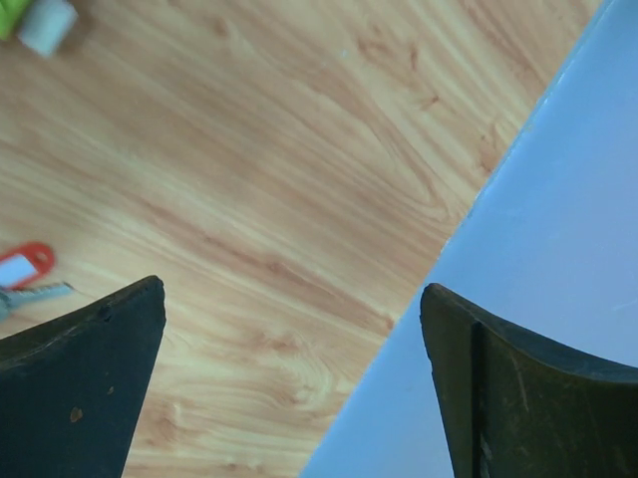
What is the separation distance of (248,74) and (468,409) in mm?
221

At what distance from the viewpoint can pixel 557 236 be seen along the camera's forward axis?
0.385 m

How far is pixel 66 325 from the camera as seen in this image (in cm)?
10.3

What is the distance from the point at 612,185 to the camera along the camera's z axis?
371 mm

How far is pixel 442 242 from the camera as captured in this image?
38.8cm

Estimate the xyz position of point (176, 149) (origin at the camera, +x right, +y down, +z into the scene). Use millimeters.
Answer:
(-84, -53, 250)

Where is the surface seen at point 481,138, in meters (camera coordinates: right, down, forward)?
(0.139, -0.086, 0.368)

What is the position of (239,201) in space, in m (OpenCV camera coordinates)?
(-0.052, -0.025, 0.281)

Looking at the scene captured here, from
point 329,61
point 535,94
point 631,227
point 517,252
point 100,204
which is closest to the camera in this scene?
point 100,204

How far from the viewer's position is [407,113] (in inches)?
12.62

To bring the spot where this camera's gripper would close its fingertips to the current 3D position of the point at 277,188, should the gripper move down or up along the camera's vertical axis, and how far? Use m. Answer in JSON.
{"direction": "up", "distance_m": 0.051}

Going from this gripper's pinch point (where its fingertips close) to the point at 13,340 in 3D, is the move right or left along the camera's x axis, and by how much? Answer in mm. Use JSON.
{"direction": "left", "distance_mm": 59}

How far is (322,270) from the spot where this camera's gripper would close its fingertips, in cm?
18.5

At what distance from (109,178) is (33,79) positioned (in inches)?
2.35

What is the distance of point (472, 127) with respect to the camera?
1.172 feet

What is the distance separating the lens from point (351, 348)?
38.0cm

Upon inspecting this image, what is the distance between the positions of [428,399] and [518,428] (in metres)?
0.344

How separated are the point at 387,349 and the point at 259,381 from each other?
13.3 cm

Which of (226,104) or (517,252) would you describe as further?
(517,252)

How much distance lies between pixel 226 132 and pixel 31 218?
118 mm

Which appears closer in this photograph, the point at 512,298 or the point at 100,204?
the point at 100,204

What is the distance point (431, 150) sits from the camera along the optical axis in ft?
1.131

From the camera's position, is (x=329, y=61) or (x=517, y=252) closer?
(x=329, y=61)

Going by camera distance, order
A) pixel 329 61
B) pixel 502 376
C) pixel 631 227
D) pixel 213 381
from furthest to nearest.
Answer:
pixel 631 227
pixel 213 381
pixel 329 61
pixel 502 376

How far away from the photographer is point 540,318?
0.366 m

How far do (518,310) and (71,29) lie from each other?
38.4 centimetres

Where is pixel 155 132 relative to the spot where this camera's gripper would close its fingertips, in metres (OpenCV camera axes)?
(-0.084, -0.078, 0.092)
